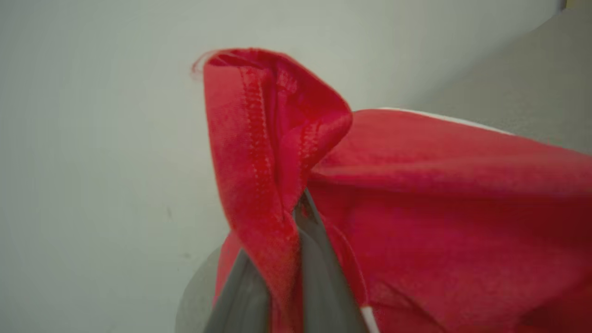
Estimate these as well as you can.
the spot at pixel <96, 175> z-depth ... 299 millimetres.
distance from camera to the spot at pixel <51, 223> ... 301 millimetres.
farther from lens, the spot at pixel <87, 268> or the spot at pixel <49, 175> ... The spot at pixel <87, 268>.
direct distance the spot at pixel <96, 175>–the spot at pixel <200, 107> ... 169 millimetres.
